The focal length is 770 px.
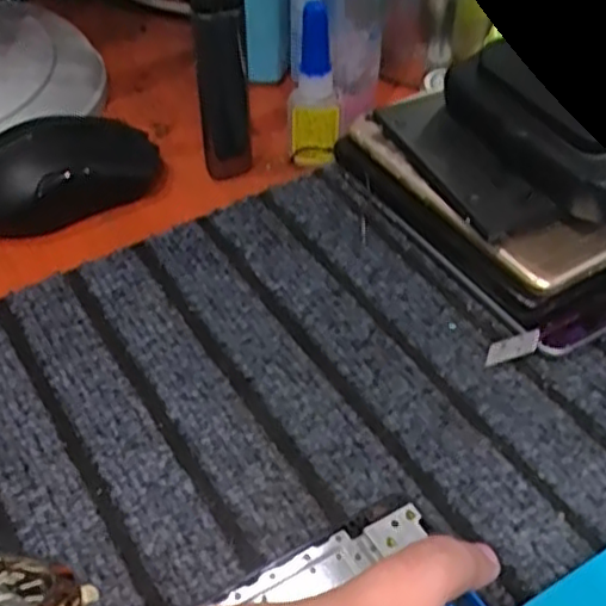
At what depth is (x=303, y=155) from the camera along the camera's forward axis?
43.1 cm

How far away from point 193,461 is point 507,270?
0.16 metres

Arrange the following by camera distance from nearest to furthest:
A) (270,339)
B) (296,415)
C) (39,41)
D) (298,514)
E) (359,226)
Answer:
(298,514) → (296,415) → (270,339) → (359,226) → (39,41)

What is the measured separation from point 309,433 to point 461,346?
8.0 cm

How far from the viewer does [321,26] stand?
392 mm

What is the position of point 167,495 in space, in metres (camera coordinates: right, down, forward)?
(-0.051, 0.072, 0.284)

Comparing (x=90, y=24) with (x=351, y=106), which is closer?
(x=351, y=106)

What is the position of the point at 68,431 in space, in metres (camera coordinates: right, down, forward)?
(-0.095, 0.052, 0.306)

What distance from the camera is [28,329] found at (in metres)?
0.35

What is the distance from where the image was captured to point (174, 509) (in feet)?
0.92

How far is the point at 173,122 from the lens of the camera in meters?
0.48

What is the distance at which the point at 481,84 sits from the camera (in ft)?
1.24

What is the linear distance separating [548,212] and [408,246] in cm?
6.7

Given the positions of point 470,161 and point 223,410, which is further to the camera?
point 470,161

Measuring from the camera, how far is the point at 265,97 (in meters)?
0.50

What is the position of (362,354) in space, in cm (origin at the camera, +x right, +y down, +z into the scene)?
(2.5, 2.2, 33.4)

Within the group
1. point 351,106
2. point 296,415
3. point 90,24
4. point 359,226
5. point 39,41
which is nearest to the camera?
point 296,415

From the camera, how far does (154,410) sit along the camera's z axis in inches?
12.23

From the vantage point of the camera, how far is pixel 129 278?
36.8 cm

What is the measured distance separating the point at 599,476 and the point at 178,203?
0.826 ft

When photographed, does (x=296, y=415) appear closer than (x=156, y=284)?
Yes

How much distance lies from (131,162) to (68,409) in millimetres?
160

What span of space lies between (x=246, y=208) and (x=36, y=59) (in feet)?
0.61
